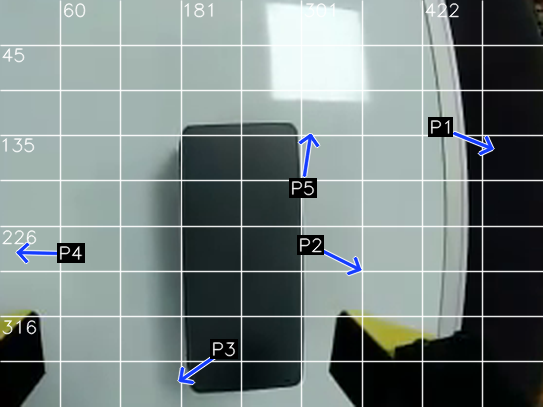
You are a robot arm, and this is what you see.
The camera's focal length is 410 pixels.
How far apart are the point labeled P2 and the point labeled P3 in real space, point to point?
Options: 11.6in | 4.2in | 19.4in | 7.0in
4.2in
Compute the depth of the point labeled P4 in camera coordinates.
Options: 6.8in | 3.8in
6.8in
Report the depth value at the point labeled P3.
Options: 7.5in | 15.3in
7.5in
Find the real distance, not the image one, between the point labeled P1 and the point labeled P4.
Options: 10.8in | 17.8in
10.8in
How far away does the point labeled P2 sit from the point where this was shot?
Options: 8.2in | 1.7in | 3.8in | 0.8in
8.2in
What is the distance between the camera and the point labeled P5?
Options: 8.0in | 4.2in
8.0in
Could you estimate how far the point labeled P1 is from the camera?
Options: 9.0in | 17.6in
9.0in
